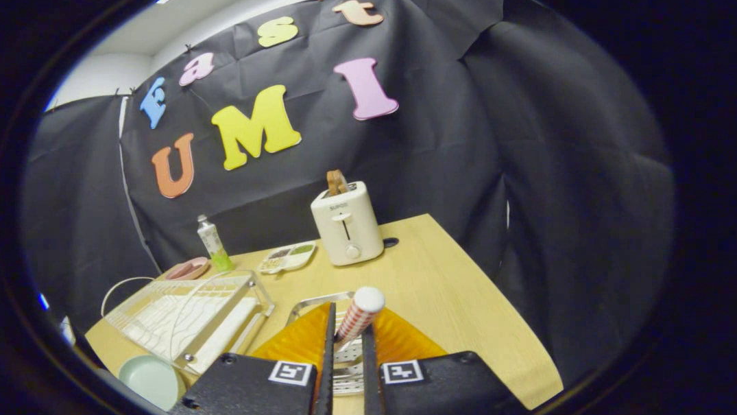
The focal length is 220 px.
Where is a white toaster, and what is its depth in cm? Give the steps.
Position in the image: (343, 212)
Edges: (319, 234), (374, 216)
Span in pixels = √((374 - 319)² + (234 - 216)²) = 58 px
Physical span ≈ 11.8 cm
Depth = focal length · physical span / span in pixels = 220 · 11.8 / 58 = 44.8 cm
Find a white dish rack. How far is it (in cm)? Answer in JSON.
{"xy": [190, 318], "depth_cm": 33.4}
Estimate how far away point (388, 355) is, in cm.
7.9
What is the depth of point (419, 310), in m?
0.26
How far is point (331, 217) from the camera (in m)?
0.43
